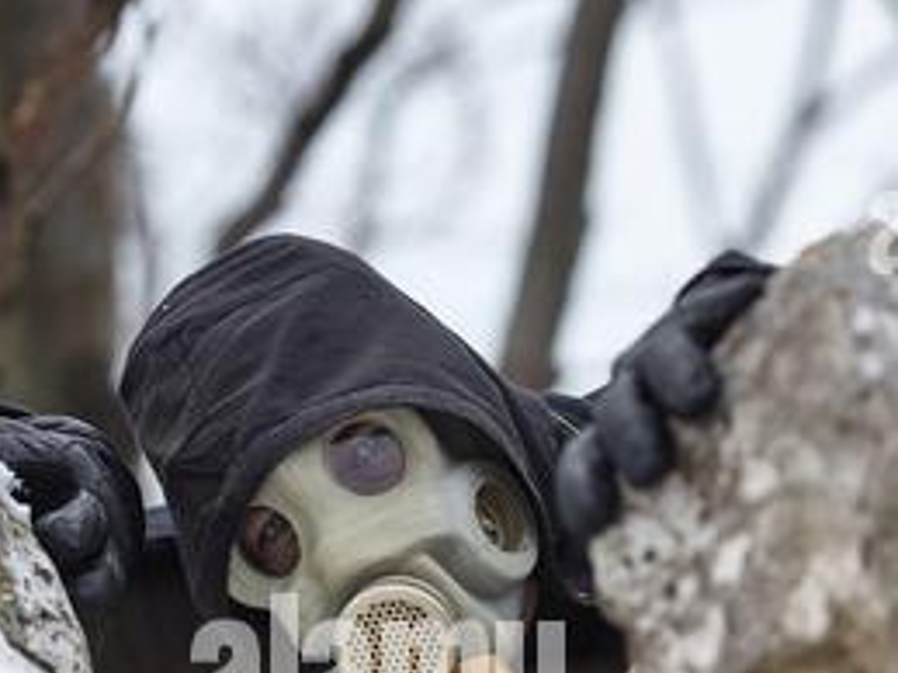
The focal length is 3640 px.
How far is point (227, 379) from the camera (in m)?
2.287
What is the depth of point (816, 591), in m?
1.731
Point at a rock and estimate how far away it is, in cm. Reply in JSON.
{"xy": [12, 574], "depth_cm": 214.2}
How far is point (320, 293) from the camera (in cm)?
230.9
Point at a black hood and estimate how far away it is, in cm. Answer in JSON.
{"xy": [299, 386], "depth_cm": 224.9}
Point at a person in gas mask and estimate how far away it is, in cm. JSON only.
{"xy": [344, 522], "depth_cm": 222.1}
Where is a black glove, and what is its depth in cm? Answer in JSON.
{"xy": [653, 397], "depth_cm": 178.9}
